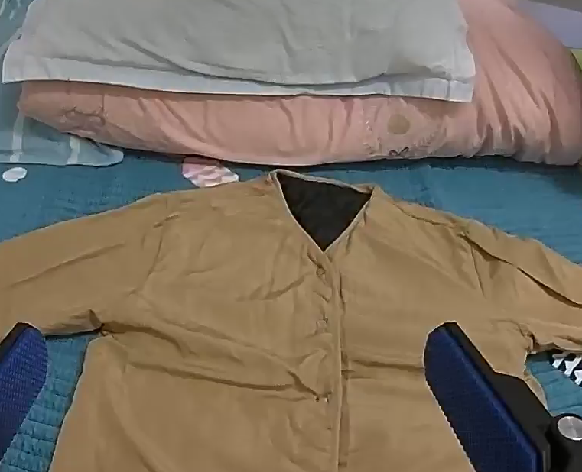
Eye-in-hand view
(1) Length of the straight line joining pixel (x=481, y=146) and the jacket at (x=258, y=359)? Use cm.
Solution: 51.8
(2) Quick sanity check: the jacket at (x=258, y=359) more than 60 cm out from the camera? Yes or no?
Solution: no
(3) What's the depth to pixel (x=481, y=146)? Use cm.
Solution: 73.4
